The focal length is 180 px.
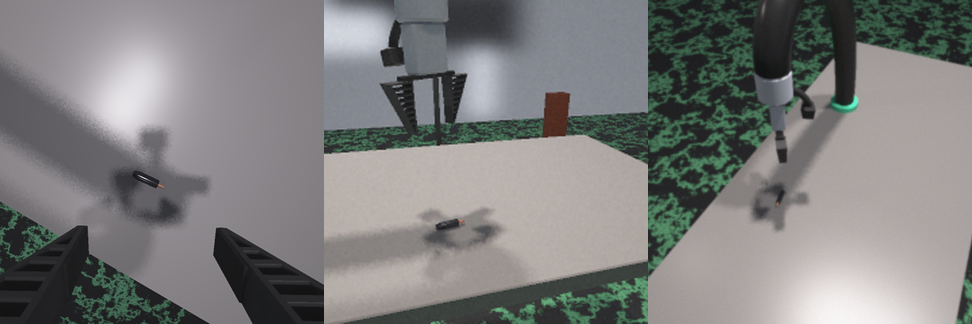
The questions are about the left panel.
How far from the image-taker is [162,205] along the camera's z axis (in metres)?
0.27

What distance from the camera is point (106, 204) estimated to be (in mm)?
255

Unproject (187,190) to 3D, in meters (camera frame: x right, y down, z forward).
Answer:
(0.037, 0.042, 0.269)

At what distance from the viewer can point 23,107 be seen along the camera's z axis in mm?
212

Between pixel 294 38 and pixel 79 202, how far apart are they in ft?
1.17

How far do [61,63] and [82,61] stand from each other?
0.085 ft

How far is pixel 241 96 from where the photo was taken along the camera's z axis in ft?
0.82

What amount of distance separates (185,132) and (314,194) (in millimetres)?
222

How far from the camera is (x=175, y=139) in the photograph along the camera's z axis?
9.86 inches

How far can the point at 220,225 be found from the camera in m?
0.29

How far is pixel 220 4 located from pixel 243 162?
20.1 cm

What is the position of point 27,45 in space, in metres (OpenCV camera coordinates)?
(-0.163, -0.141, 0.200)

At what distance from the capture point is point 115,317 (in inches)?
55.18

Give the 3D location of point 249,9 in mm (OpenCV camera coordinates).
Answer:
(104, -185, 231)

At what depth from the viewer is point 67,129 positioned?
0.742ft

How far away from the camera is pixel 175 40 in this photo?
22.5 cm

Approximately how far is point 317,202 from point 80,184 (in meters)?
0.36
